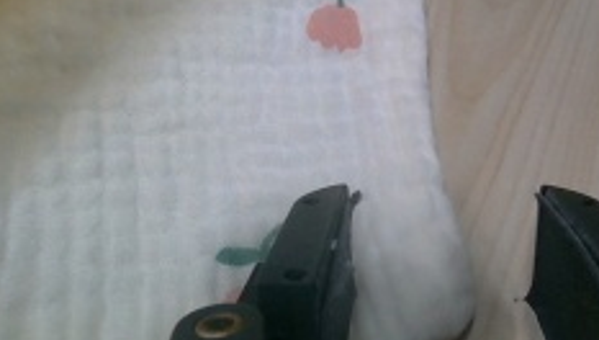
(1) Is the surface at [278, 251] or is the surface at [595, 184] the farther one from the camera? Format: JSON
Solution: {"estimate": "surface at [595, 184]"}
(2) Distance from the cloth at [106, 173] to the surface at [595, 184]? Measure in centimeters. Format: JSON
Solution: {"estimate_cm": 11.1}
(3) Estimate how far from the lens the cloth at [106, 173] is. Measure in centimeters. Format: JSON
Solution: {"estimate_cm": 12.4}
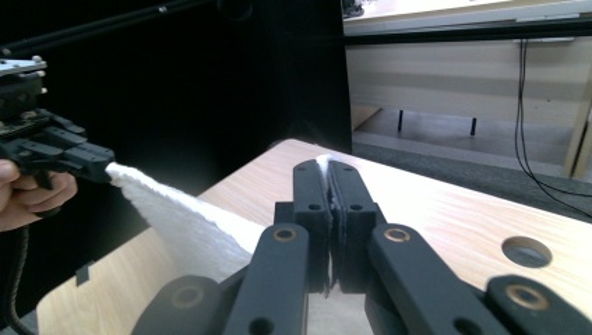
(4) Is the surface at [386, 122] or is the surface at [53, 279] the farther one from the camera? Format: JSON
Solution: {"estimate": "surface at [386, 122]"}
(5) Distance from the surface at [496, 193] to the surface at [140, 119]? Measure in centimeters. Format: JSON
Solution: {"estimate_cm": 151.7}
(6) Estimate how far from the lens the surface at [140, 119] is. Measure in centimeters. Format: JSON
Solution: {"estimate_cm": 123.6}
